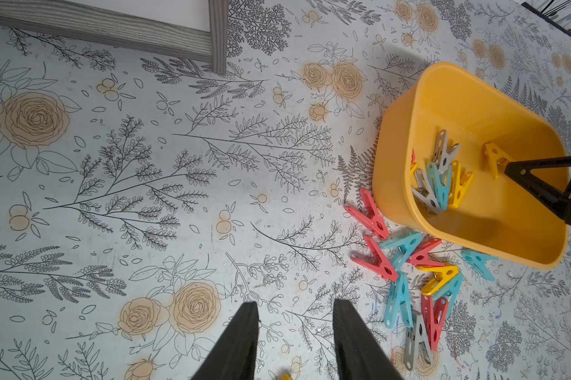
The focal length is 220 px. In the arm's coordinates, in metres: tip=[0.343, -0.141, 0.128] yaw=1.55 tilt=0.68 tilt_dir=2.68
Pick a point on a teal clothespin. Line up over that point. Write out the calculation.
Teal clothespin: pixel (397, 305)
Going straight down, the gripper lands at: (251, 259)
Error right in the picture ≈ 0.152 m
Error up in the picture ≈ -0.051 m
Picture right, in the arm's axes = (cos(yaw), sin(yaw)) = (cos(1.55), sin(1.55)) = (0.021, 1.000)
Picture up, in the arm's axes = (-sin(yaw), cos(yaw)) = (-1.000, 0.021)
Move = error right · picture right + error up · picture up = 0.152 · (0.021, 1.000) + (-0.051) · (-1.000, 0.021) = (0.054, 0.151) m
Goal = tip + move = (0.343, -0.141) + (0.054, 0.151) = (0.397, 0.010) m
Length of the move = √(0.054² + 0.151²) = 0.160 m
Already lined up (within 0.02 m)? 0.160 ≥ 0.02, so no
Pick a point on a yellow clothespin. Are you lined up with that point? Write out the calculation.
Yellow clothespin: pixel (461, 183)
Going straight down, the gripper lands at: (251, 259)
Error right in the picture ≈ 0.263 m
Error up in the picture ≈ 0.073 m
Picture right, in the arm's axes = (cos(yaw), sin(yaw)) = (cos(1.55), sin(1.55)) = (0.021, 1.000)
Picture up, in the arm's axes = (-sin(yaw), cos(yaw)) = (-1.000, 0.021)
Move = error right · picture right + error up · picture up = 0.263 · (0.021, 1.000) + 0.073 · (-1.000, 0.021) = (-0.067, 0.265) m
Goal = tip + move = (0.343, -0.141) + (-0.067, 0.265) = (0.276, 0.124) m
Length of the move = √((-0.067)² + 0.265²) = 0.273 m
Lined up (within 0.02 m)? 0.273 ≥ 0.02, so no
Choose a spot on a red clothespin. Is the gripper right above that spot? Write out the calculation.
Red clothespin: pixel (371, 221)
Going straight down, the gripper lands at: (251, 259)
Error right in the picture ≈ 0.121 m
Error up in the picture ≈ 0.031 m
Picture right, in the arm's axes = (cos(yaw), sin(yaw)) = (cos(1.55), sin(1.55)) = (0.021, 1.000)
Picture up, in the arm's axes = (-sin(yaw), cos(yaw)) = (-1.000, 0.021)
Move = error right · picture right + error up · picture up = 0.121 · (0.021, 1.000) + 0.031 · (-1.000, 0.021) = (-0.028, 0.122) m
Goal = tip + move = (0.343, -0.141) + (-0.028, 0.122) = (0.315, -0.019) m
Length of the move = √((-0.028)² + 0.122²) = 0.125 m
Lined up (within 0.02 m)? 0.125 ≥ 0.02, so no
